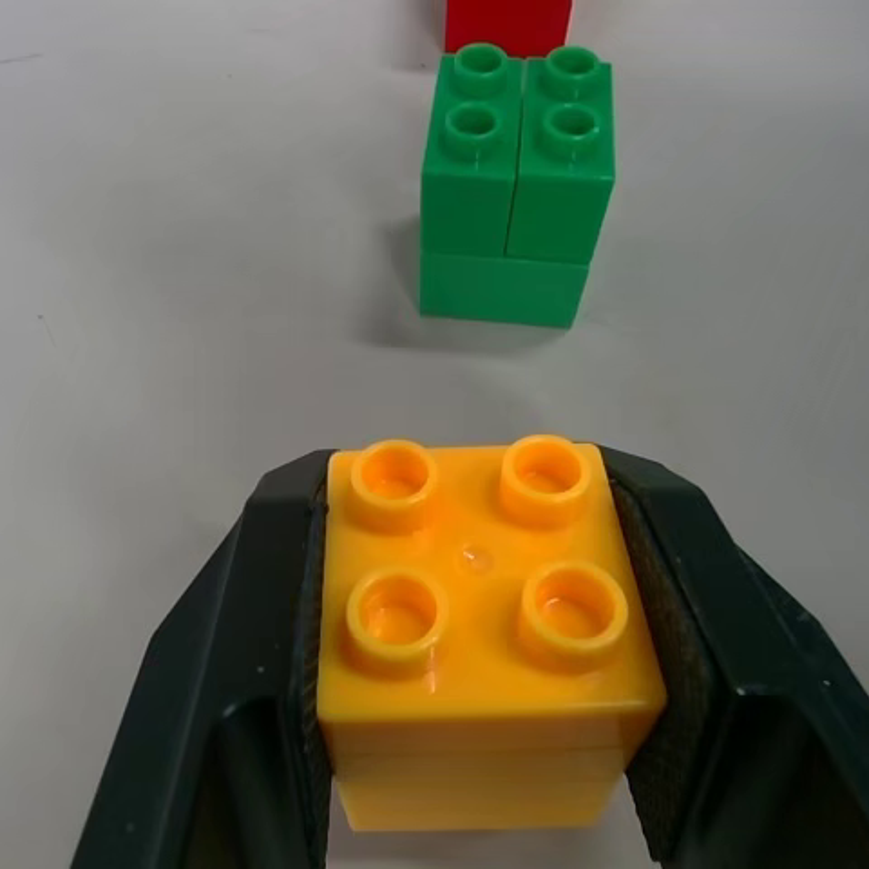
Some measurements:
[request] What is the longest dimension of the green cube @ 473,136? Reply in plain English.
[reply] Tip to tip, the green cube @ 473,136 measures about 3.8 cm.
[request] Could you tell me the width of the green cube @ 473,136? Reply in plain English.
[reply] To fit around the green cube @ 473,136, the fingers should spread 1.5 cm.
